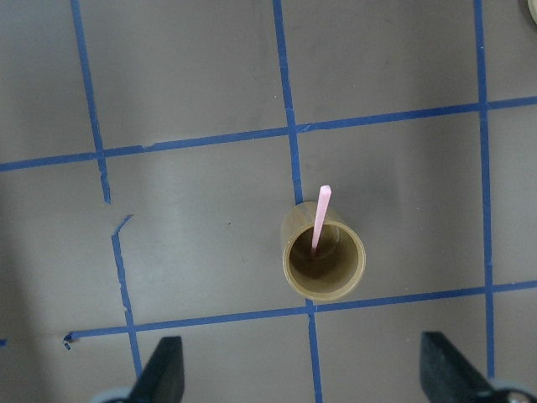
(1) How far are the tips of the gripper jaws from the cup at (325, 277) in centimetres?
Solution: Something like 28.2 centimeters.
